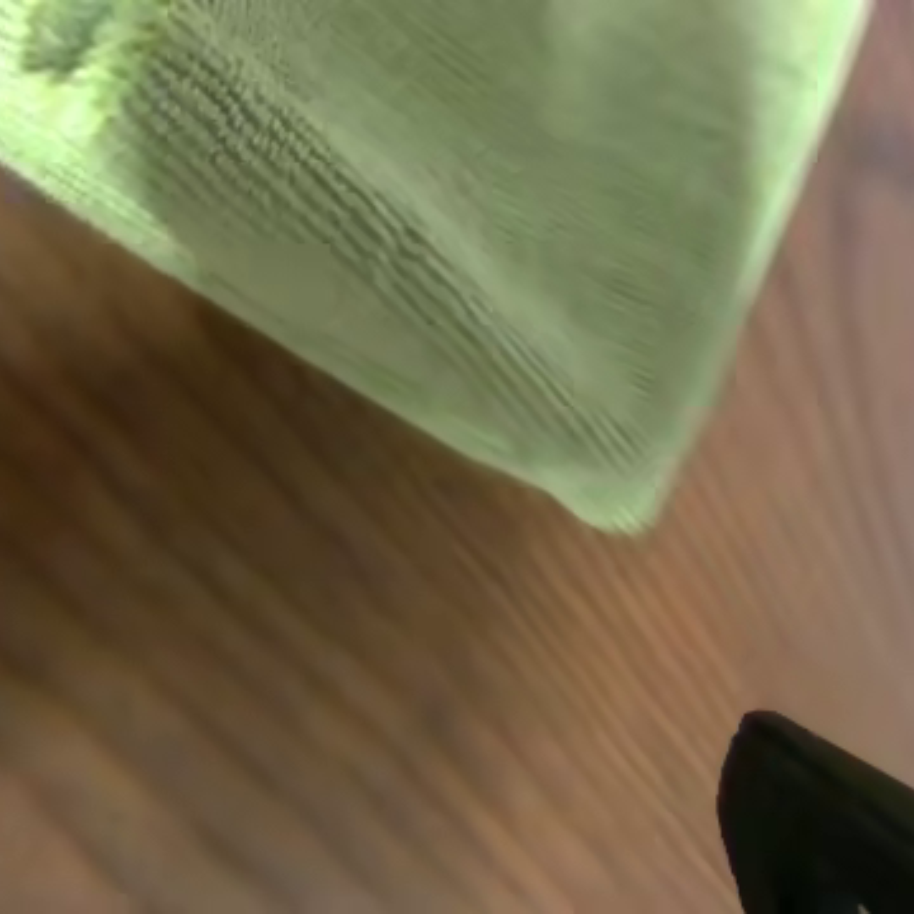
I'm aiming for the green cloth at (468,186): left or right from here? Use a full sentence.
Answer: Horizontally, the green cloth is offset from the gripper to the right.
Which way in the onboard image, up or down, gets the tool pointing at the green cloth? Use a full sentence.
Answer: Judging by the wrist camera, the tool tip reaches alignment with the green cloth by moving up.
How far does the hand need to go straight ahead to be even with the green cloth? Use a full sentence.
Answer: The green cloth lies ahead of the gripper tips, along the gripper axis, by 8.7 centimeters.
